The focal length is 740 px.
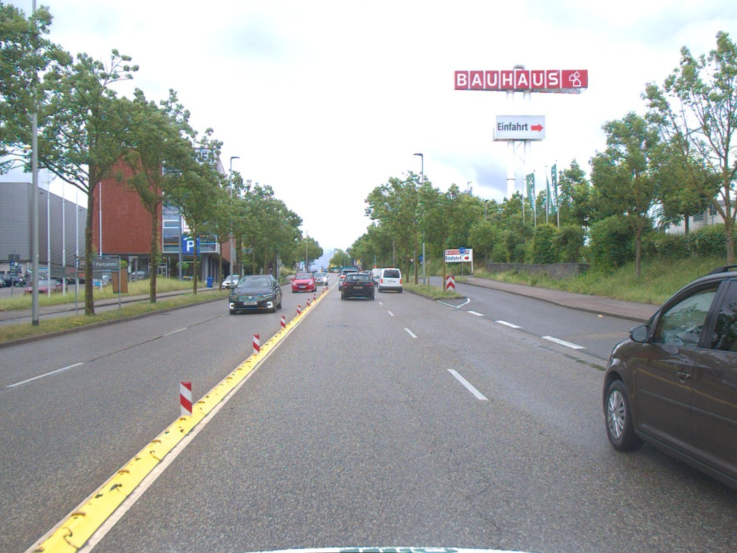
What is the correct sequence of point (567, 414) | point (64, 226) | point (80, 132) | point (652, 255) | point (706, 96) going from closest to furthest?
point (567, 414) < point (706, 96) < point (80, 132) < point (652, 255) < point (64, 226)

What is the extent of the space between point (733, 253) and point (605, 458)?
2184 cm

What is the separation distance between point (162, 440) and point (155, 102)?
26.0 metres

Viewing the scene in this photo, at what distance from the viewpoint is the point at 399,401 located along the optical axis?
907cm

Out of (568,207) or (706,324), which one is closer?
(706,324)

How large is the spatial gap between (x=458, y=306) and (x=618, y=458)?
28.0 m

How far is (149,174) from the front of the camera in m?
35.8

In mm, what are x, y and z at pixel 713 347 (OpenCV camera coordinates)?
(2533, 497, 5494)

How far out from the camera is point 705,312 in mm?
5539

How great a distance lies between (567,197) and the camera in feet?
189

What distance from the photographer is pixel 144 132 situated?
1129 inches

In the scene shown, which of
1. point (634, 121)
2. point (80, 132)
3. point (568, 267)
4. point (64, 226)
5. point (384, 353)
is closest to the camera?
point (384, 353)

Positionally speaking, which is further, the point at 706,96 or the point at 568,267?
the point at 568,267

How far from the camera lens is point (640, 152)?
33.8 metres

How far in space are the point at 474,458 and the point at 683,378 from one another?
1.77m

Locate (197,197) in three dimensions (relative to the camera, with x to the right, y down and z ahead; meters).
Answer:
(-10.32, -4.52, 44.80)

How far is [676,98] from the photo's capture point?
25.2m

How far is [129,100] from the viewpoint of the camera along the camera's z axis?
29.5 m

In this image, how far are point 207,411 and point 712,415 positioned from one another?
5060 millimetres

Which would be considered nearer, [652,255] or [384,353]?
[384,353]

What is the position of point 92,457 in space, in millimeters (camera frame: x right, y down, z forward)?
(-2351, 1471, 6323)

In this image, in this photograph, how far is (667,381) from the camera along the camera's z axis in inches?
231

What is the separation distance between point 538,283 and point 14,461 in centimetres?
4912
